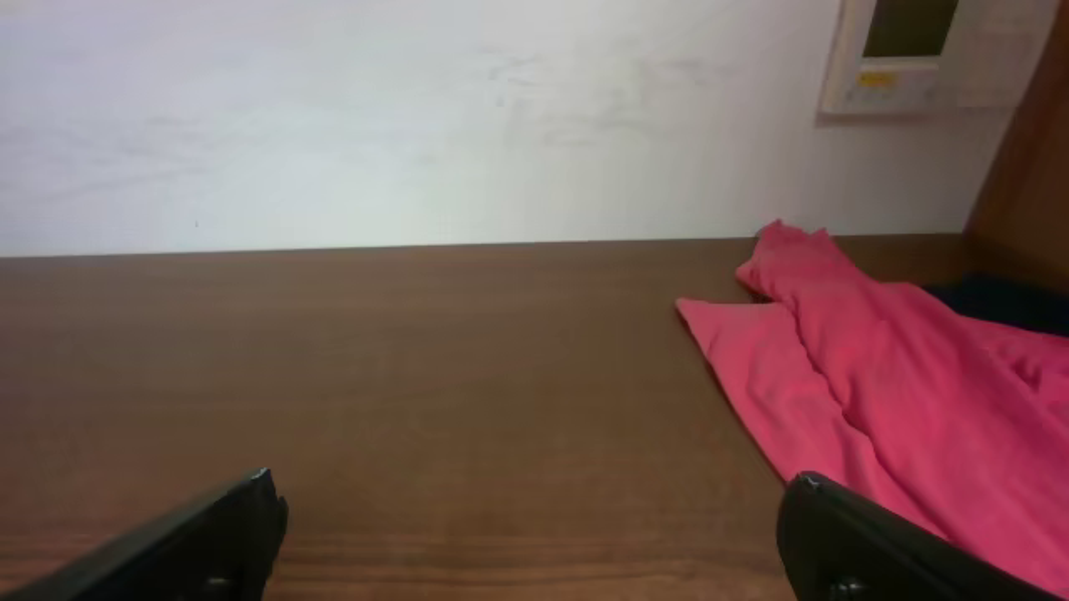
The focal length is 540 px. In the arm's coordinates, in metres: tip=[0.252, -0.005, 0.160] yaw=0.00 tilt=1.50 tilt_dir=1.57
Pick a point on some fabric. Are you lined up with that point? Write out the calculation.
Fabric: pixel (896, 394)
Spot straight below the gripper: below the image
Offset right in the image ≈ 0.238 m
Offset up in the image ≈ 0.216 m
Image right, in the arm's axes = (cos(yaw), sin(yaw)) = (cos(0.00), sin(0.00)) = (1.000, 0.000)
Image up, in the arm's axes = (-sin(yaw), cos(yaw)) = (0.000, 1.000)
Move = offset right × image right + offset up × image up = 0.238 × (1.000, 0.000) + 0.216 × (0.000, 1.000) = (0.238, 0.216) m
Goal = tip + move = (0.252, -0.005) + (0.238, 0.216) = (0.490, 0.211) m
Distance to move = √(0.238² + 0.216²) = 0.321 m
Lined up (within 0.02 m)? 0.321 ≥ 0.02, so no
